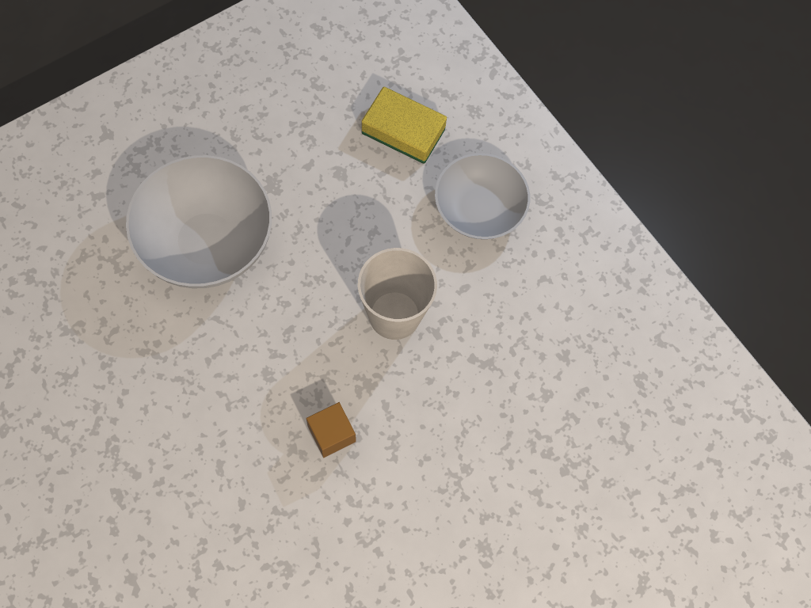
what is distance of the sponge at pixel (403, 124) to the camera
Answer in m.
1.25 meters
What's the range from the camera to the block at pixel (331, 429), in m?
1.11 meters
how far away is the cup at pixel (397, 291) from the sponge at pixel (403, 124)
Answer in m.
0.21 meters
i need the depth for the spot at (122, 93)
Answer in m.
1.29 meters
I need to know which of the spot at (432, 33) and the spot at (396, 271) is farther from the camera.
The spot at (432, 33)
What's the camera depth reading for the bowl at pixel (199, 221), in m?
1.23 meters
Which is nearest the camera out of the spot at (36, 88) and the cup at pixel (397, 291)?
The cup at pixel (397, 291)
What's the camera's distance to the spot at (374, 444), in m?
1.14 meters
